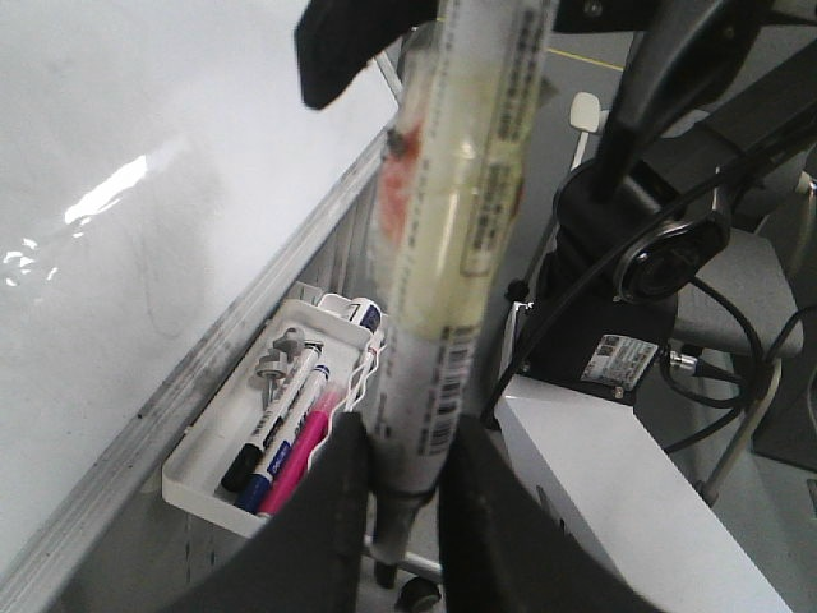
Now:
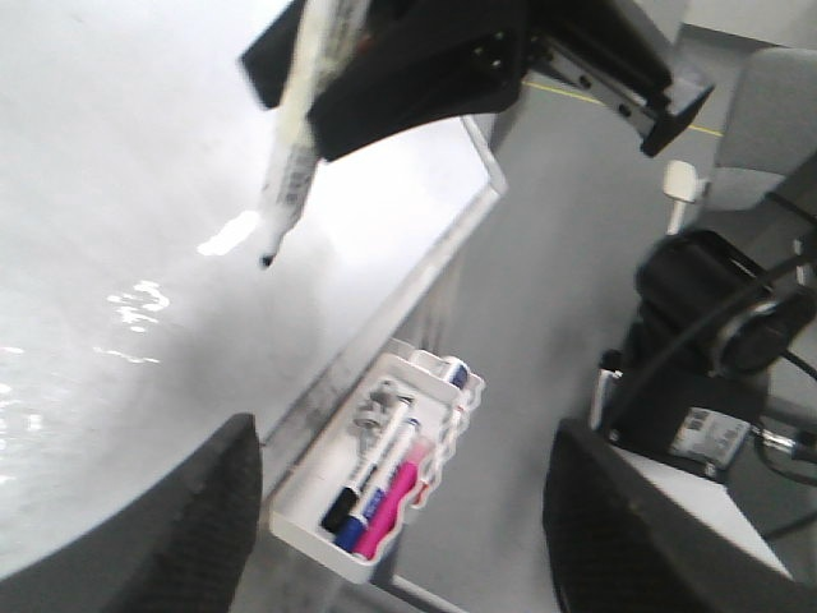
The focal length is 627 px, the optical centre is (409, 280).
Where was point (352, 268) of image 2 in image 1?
[246, 209]
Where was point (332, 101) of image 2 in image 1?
moved
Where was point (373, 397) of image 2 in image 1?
[277, 346]
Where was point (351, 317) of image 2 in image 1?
[246, 264]
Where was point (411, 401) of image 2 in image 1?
[319, 347]
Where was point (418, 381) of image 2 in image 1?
[326, 325]
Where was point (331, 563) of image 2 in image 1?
[233, 526]
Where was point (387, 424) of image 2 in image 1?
[293, 374]
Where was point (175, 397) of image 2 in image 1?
[23, 370]
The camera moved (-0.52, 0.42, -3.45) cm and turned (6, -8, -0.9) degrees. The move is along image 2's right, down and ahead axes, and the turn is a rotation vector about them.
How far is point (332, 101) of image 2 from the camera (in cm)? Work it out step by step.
Match in image 1: it moved, so can't triangulate
Depth ≈ 17.4 cm
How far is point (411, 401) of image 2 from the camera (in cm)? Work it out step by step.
Match in image 1: (319, 347)
Lens distortion: small
With the camera's turn undone = (319, 347) rotated by (-6, 8, 0.9) degrees = (405, 413)
Disparity in y = 413 - 401 = 12 px
Pixels from centre = 413 - 280 = 133 px
Depth = (focal length * move down - pixels from centre * move ahead) / disparity = (627 * 0.42 - 133 * (-3.45)) / 12 = (263.34 - (-458.85)) / 12 = 722.19 / 12 = 60.2 cm
